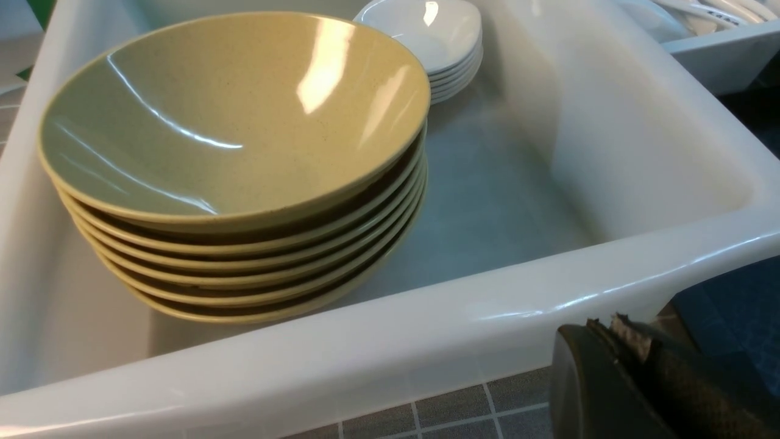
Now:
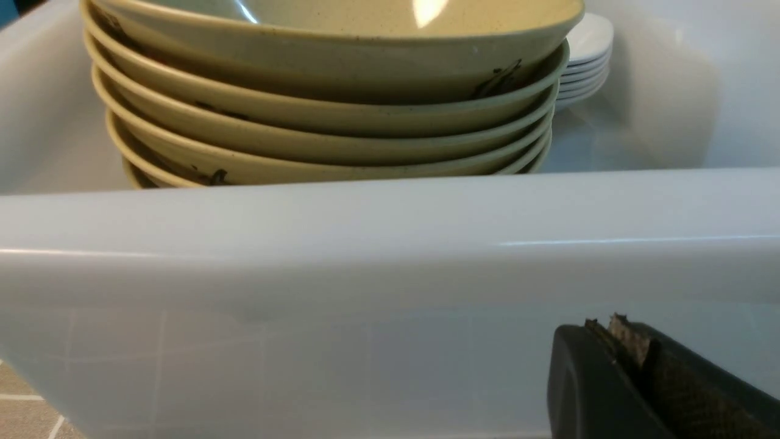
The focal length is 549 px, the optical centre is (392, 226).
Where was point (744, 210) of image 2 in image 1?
[502, 307]
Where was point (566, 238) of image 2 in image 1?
[408, 349]
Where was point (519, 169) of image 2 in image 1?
[404, 225]
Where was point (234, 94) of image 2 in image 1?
[197, 254]
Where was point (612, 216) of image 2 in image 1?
[433, 327]
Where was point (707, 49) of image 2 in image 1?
[547, 47]
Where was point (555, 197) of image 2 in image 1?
[403, 319]
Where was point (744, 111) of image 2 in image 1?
[575, 105]
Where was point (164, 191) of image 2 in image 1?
[183, 363]
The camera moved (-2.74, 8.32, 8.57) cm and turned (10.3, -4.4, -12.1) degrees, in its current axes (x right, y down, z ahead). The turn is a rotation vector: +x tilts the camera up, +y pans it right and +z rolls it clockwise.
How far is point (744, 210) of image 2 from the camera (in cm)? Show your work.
Same point in image 1: (502, 307)
Lens distortion: small
Corrected for the turn = (502, 307) rotated by (-10.3, 4.4, 12.1) degrees = (521, 441)
Disparity in y = 441 − 210 = 231 px
Pixels from centre = 441 − 226 = 215 px
Depth = (focal length × move down − pixels from centre × move ahead) ÷ disparity = (549 × 8.32 − 215 × 8.57) ÷ 231 = (4567.68 − 1842.55) ÷ 231 = 2725.13 ÷ 231 = 11.8 cm
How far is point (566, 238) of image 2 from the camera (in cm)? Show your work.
Same point in image 1: (408, 349)
Lens distortion: small
Corrected for the turn = (408, 349) rotated by (-10.3, 4.4, 12.1) degrees = (414, 463)
Disparity in y = 463 − 238 = 225 px
Pixels from centre = 463 − 226 = 237 px
Depth = (focal length × move down − pixels from centre × move ahead) ÷ disparity = (549 × 8.32 − 237 × 8.57) ÷ 225 = (4567.68 − 2031.09) ÷ 225 = 2536.59 ÷ 225 = 11.3 cm
